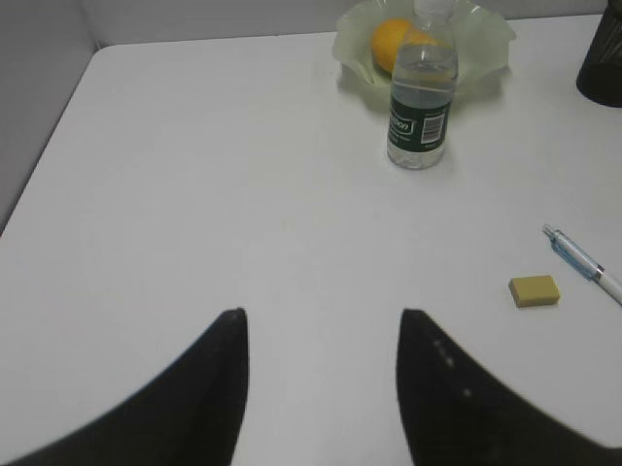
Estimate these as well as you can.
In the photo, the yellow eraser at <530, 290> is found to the right of the gripper.
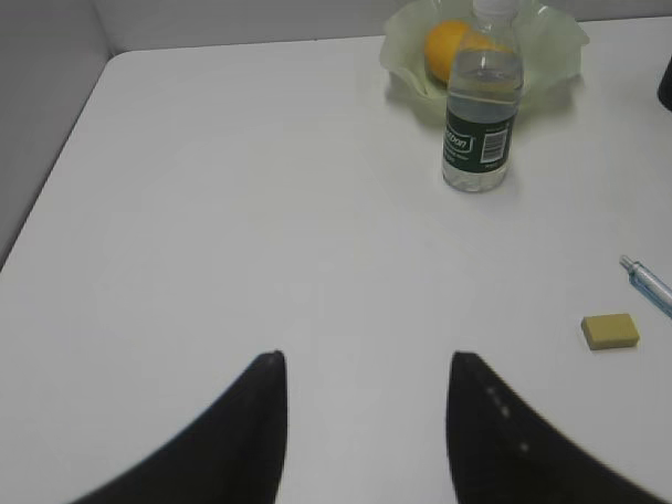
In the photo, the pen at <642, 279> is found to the right of the gripper.
